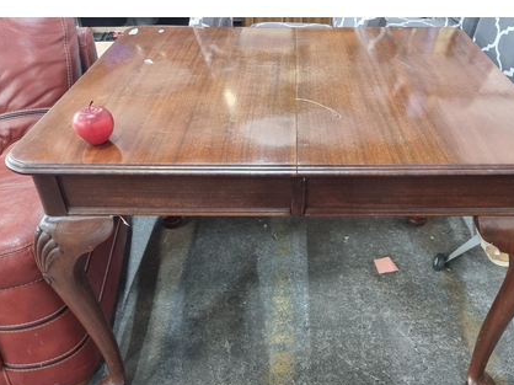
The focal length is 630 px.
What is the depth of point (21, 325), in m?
1.39
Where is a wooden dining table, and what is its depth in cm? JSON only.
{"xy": [296, 149], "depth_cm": 122.2}
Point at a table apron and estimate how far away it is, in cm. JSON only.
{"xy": [295, 193], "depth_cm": 123.7}
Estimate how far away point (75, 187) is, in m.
1.22
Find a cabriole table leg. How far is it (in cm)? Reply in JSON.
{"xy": [79, 292], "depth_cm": 133.5}
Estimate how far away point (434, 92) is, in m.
1.43
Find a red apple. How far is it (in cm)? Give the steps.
Position in the image: (94, 124)
Edge pixels: (76, 112), (110, 137)
Size in pixels = √((110 - 76)² + (137 - 112)²) = 42 px
Physical size ≈ 7.9 cm
Depth = focal length × physical size / size in pixels = 630 × 7.9 / 42 = 118.5 cm
